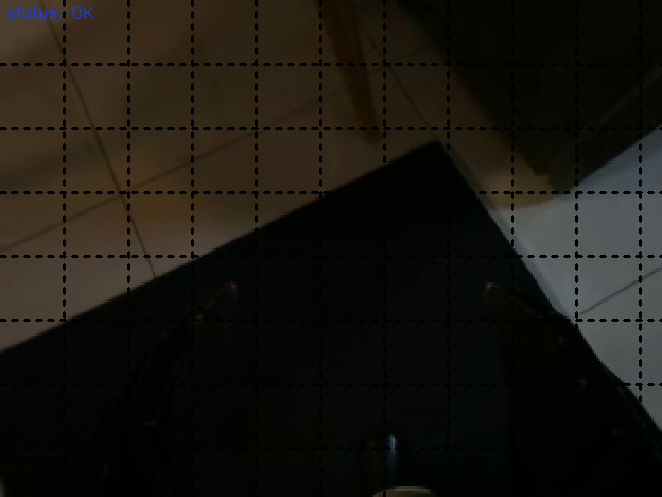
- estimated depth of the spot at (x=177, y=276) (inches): 25.5
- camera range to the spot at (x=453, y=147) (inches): 27.2
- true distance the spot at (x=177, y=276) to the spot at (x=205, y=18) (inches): 20.2
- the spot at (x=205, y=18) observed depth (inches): 31.4
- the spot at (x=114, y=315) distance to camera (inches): 25.0
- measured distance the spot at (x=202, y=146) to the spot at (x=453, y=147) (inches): 16.8
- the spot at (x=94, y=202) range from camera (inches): 27.4
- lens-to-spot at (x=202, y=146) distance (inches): 28.3
